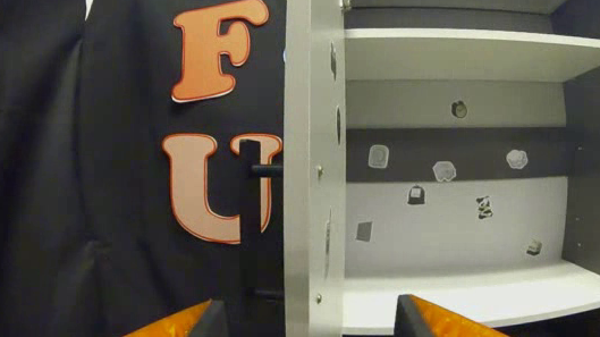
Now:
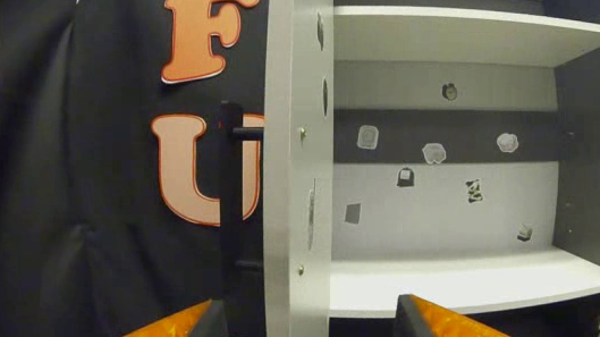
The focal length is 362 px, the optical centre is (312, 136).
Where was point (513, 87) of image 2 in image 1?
[522, 104]
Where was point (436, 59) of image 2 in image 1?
[445, 77]
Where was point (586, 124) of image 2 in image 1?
[595, 139]
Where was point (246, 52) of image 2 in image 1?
[256, 71]
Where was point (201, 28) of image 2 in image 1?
[210, 47]
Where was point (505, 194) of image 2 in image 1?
[514, 210]
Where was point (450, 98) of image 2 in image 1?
[460, 115]
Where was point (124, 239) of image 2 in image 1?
[136, 256]
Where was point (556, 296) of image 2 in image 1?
[565, 310]
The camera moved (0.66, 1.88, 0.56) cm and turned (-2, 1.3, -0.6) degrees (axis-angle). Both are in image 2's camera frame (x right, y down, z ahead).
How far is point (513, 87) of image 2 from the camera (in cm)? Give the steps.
Same point in image 1: (522, 104)
Lens distortion: too large to triangulate
Depth by eye ~ 64.9 cm
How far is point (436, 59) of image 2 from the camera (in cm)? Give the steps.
Same point in image 1: (445, 77)
Lens distortion: too large to triangulate
Depth by eye ~ 65.7 cm
